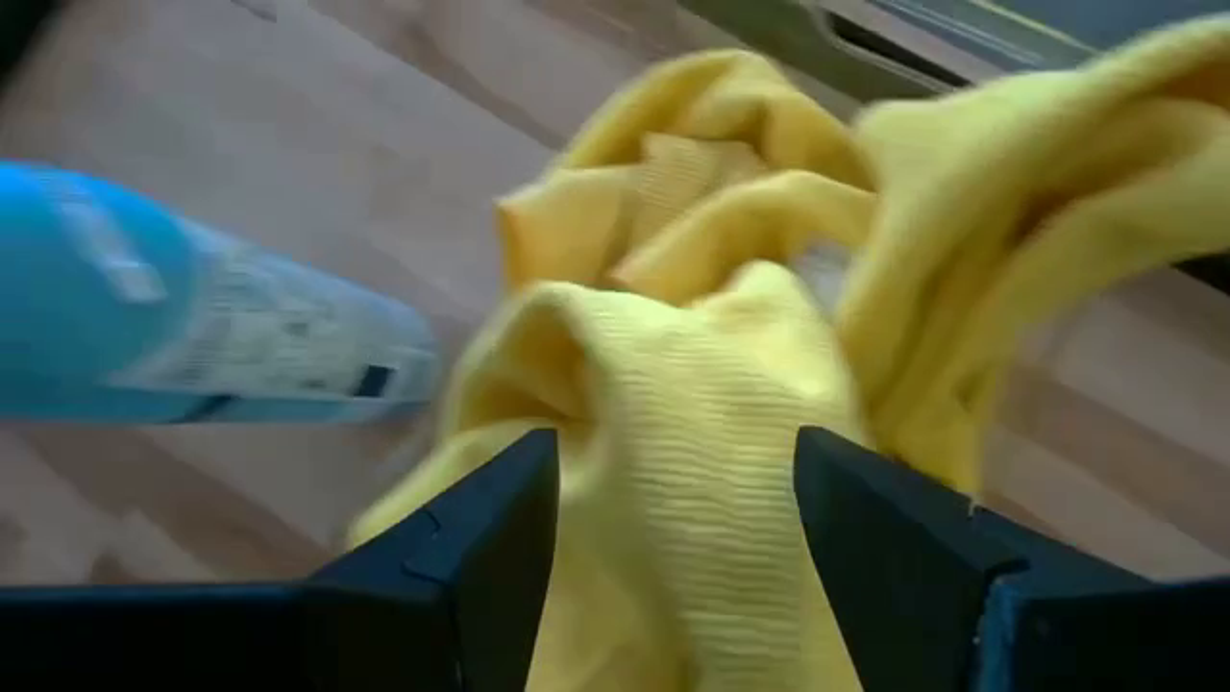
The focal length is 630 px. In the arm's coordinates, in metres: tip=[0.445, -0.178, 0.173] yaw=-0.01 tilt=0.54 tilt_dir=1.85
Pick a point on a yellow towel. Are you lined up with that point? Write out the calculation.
Yellow towel: at (1006, 193)
Where the gripper would land: (699, 453)
Error right in the image ~ 0.075 m
Error up in the image ~ 0.064 m
Image right, in the arm's axes = (cos(yaw), sin(yaw)) = (cos(-0.01), sin(-0.01)) = (1.000, -0.010)
Image up, in the arm's axes = (-sin(yaw), cos(yaw)) = (0.010, 1.000)
Move = error right * image right + error up * image up = 0.075 * (1.000, -0.010) + 0.064 * (0.010, 1.000) = (0.076, 0.063) m
Goal = tip + move = (0.445, -0.178) + (0.076, 0.063) = (0.521, -0.115) m
Distance to move = sqrt(0.076**2 + 0.063**2) = 0.099 m
Lined up (within 0.02 m)? 0.099 >= 0.02, so no
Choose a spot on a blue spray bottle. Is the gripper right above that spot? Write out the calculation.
Blue spray bottle: at (173, 327)
Where the gripper would land: (699, 453)
Error right in the image ~ -0.123 m
Error up in the image ~ 0.029 m
Image right, in the arm's axes = (cos(yaw), sin(yaw)) = (cos(-0.01), sin(-0.01)) = (1.000, -0.010)
Image up, in the arm's axes = (-sin(yaw), cos(yaw)) = (0.010, 1.000)
Move = error right * image right + error up * image up = -0.123 * (1.000, -0.010) + 0.029 * (0.010, 1.000) = (-0.123, 0.030) m
Goal = tip + move = (0.445, -0.178) + (-0.123, 0.030) = (0.322, -0.148) m
Distance to move = sqrt((-0.123)**2 + 0.030**2) = 0.127 m
Lined up (within 0.02 m)? 0.127 >= 0.02, so no
